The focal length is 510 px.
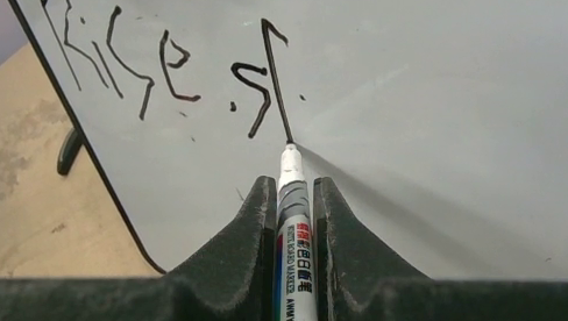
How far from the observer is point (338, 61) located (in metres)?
0.170

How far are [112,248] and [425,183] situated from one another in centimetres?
29.4

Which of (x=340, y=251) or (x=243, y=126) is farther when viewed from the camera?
(x=243, y=126)

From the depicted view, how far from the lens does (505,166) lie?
0.531ft

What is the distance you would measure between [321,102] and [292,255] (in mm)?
86

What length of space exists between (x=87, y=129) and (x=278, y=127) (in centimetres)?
12.8

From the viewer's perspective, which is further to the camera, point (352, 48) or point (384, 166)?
point (384, 166)

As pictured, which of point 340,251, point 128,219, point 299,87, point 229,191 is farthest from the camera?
point 128,219

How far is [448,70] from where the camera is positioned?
152 millimetres

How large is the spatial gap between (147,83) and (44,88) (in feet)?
1.336

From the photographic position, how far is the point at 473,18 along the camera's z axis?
0.454 feet

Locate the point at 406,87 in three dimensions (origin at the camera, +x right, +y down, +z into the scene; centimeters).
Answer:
(4.0, -2.4, 16.3)

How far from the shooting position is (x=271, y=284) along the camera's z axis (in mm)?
107

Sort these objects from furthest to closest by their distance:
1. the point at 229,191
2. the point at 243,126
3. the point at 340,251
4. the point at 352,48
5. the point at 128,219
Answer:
1. the point at 128,219
2. the point at 229,191
3. the point at 243,126
4. the point at 352,48
5. the point at 340,251

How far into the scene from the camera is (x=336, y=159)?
0.651 feet

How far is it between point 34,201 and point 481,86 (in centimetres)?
44.3

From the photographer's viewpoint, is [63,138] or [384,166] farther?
[63,138]

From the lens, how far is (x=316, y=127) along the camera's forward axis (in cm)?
19.3

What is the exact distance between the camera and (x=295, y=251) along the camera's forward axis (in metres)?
0.111

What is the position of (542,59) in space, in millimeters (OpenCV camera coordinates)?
(72, -28, 135)

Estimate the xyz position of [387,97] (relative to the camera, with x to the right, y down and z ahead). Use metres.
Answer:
(0.035, -0.021, 0.169)

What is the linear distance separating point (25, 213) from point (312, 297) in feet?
1.476

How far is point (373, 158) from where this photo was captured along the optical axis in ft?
0.619
